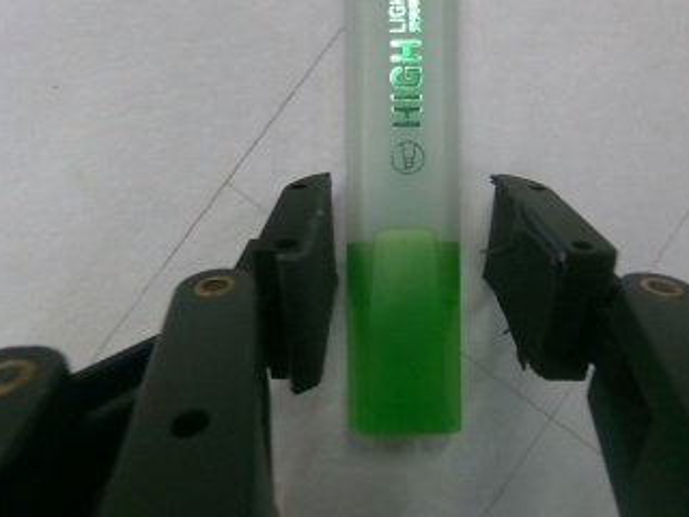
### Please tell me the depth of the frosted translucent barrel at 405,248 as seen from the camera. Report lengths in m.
The z-distance from the camera to the frosted translucent barrel at 405,248 is 0.095 metres.

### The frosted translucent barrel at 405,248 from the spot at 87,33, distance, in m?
The segment joining the frosted translucent barrel at 405,248 and the spot at 87,33 has a length of 0.092 metres.

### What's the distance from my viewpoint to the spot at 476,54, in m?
The spot at 476,54 has a depth from the camera of 0.108 metres.

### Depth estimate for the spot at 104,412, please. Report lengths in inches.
Relative to the camera, the spot at 104,412 sits at a depth of 2.5 inches.

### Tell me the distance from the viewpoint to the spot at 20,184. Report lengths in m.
In camera coordinates, the spot at 20,184 has a depth of 0.113 metres.

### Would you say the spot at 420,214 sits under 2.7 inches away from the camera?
no

